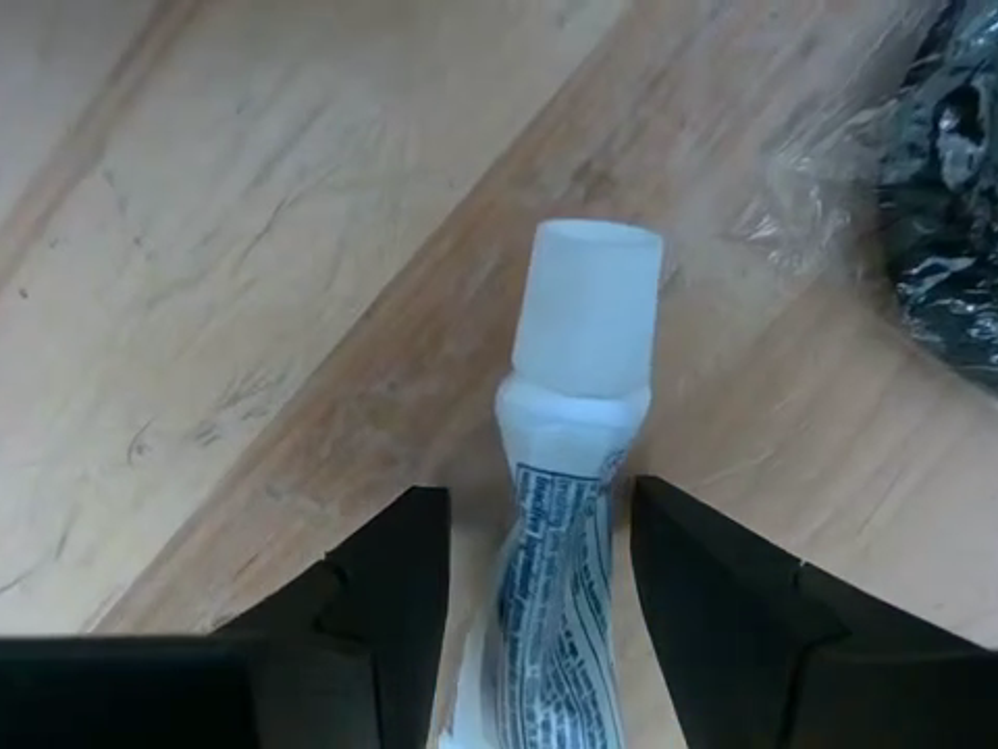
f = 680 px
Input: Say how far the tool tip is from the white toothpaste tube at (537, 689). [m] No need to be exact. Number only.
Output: 0.03
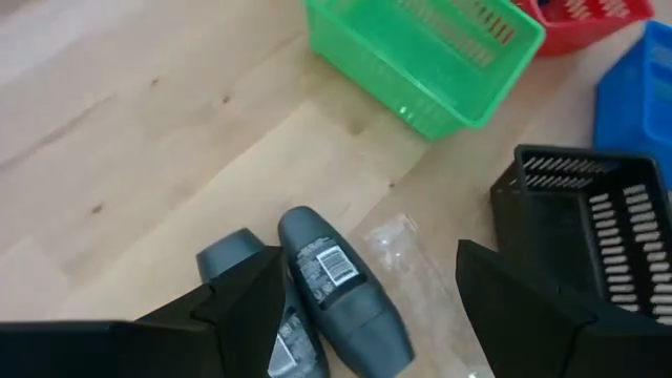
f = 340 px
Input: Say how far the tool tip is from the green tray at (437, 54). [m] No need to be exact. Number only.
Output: 0.25
